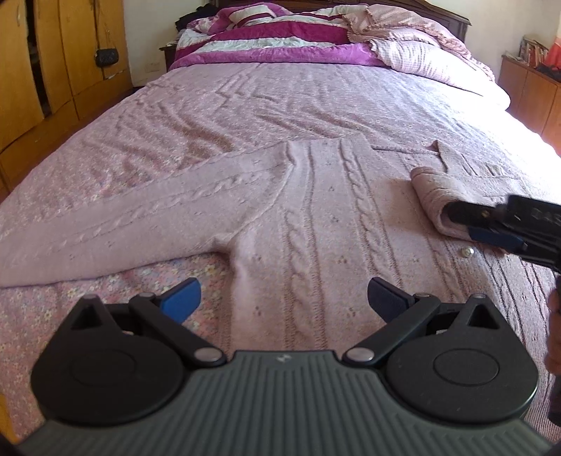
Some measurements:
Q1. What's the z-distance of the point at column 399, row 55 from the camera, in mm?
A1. 969

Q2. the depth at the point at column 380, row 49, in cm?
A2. 96.6

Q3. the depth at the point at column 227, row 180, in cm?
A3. 30.0

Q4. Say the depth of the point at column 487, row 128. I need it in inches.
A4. 22.8

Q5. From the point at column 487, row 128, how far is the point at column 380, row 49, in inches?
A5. 25.8

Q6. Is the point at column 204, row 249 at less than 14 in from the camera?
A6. yes

